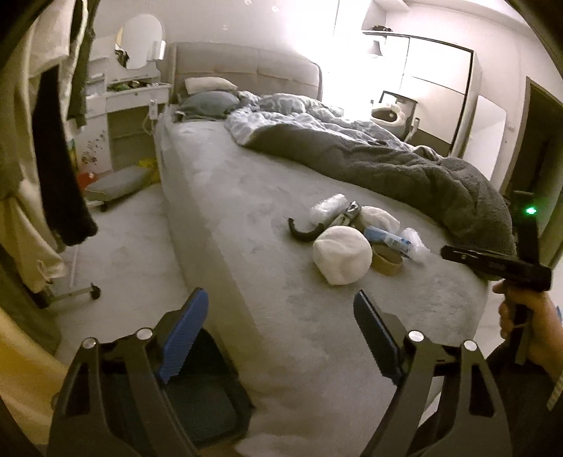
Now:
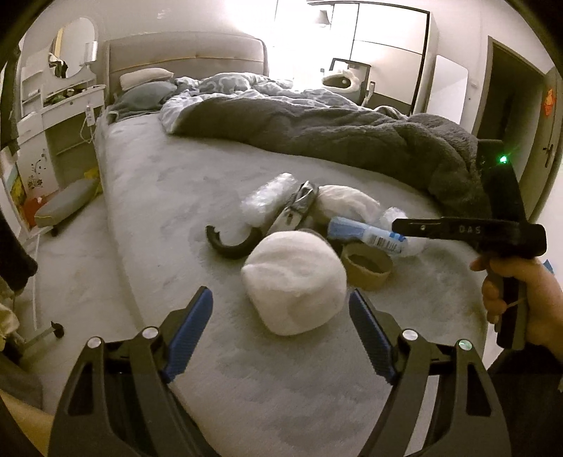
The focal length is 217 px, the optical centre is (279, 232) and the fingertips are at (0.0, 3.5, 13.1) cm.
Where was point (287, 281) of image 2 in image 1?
[342, 249]
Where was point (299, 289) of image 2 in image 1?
[348, 253]
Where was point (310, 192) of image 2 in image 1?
[356, 208]
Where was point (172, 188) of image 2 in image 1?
[252, 190]
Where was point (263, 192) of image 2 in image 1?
[325, 204]
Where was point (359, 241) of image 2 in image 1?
[383, 243]
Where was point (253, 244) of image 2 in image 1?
[318, 233]
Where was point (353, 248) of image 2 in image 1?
[379, 248]
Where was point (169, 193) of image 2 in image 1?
[250, 193]
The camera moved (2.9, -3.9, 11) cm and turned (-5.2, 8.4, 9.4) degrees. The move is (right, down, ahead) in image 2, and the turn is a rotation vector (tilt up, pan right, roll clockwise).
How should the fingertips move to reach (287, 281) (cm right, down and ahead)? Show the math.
Same point in image 1: (342, 249)
Lens distortion: small
With the camera's turn undone = (342, 249) rotated by (5.2, -8.4, -9.4) degrees = (309, 221)
Disparity in y = 221 - 281 = -60 px
Pixels from centre = 221 - 232 = -11 px
Depth = (focal length × move down - pixels from centre × move ahead) / disparity = (217 × (-3.9) - (-11) × 11) / (-60) = (-846.3 - (-121)) / (-60) = -725.3 / (-60) = 12.1 cm
Right of the camera = (x - centre x) × depth / focal length = (287 - 279) × 12.1 / 217 = 0.4 cm
Down from the camera = (y - centre y) × depth / focal length = (281 - 232) × 12.1 / 217 = 2.7 cm
From the fingertips = (right, down, depth) - fingertips = (0.4, 2.7, 12.1) - (0.0, 3.5, 13.1) = (0.4, -0.8, -1.0) cm
Between the fingers? yes
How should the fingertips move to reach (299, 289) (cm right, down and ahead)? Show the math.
Same point in image 1: (348, 253)
Lens distortion: small
With the camera's turn undone = (348, 253) rotated by (5.2, -8.4, -9.4) degrees = (315, 224)
Disparity in y = 224 - 289 = -65 px
Pixels from centre = 224 - 232 = -8 px
Depth = (focal length × move down - pixels from centre × move ahead) / disparity = (217 × (-3.9) - (-8) × 11) / (-65) = (-846.3 - (-88)) / (-65) = -758.3 / (-65) = 11.7 cm
Right of the camera = (x - centre x) × depth / focal length = (299 - 279) × 11.7 / 217 = 1.1 cm
Down from the camera = (y - centre y) × depth / focal length = (289 - 232) × 11.7 / 217 = 3.1 cm
From the fingertips = (right, down, depth) - fingertips = (1.1, 3.1, 11.7) - (0.0, 3.5, 13.1) = (1.1, -0.4, -1.4) cm
Between the fingers? yes
